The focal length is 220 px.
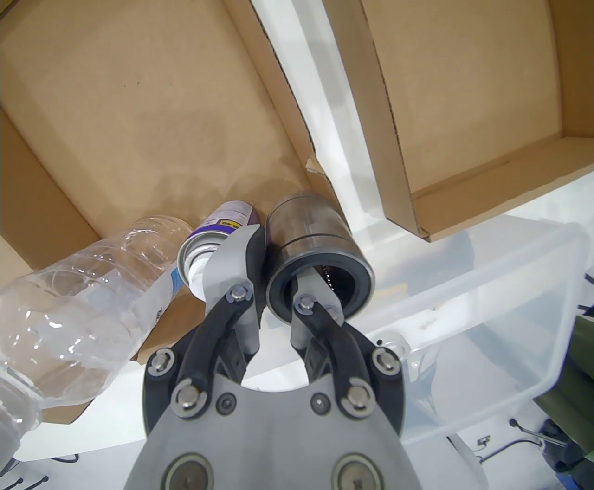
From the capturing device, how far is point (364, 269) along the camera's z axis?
4.42 inches

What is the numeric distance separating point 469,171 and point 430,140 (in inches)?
2.10

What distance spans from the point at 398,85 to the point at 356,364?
0.212 meters

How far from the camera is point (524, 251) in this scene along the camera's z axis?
0.132m

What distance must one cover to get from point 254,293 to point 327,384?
48mm

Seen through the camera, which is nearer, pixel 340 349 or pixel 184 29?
pixel 340 349

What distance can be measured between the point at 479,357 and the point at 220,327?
13.09 inches

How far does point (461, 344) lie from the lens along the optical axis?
0.278 meters

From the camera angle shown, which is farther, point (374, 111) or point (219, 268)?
point (374, 111)

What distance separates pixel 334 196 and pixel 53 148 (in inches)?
9.40

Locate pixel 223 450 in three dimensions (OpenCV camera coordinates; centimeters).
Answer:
(-1.4, 4.9, 5.0)

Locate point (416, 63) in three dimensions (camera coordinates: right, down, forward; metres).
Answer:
(0.109, -0.148, 0.168)

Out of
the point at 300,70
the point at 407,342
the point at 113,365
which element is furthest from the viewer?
the point at 407,342

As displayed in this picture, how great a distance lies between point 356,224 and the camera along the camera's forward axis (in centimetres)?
22.1

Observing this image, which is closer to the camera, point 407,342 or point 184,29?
point 184,29

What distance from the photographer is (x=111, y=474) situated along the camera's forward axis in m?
1.743

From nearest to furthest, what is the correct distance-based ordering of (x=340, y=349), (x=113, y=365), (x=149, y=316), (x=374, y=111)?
(x=340, y=349) → (x=113, y=365) → (x=149, y=316) → (x=374, y=111)

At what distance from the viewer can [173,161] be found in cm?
18.7

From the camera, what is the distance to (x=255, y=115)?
0.579 feet

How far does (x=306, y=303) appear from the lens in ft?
0.307

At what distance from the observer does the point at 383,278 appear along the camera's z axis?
245 mm

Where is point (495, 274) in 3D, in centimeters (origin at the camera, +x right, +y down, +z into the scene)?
(13.8, 1.7, 13.5)

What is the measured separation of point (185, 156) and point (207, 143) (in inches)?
0.84
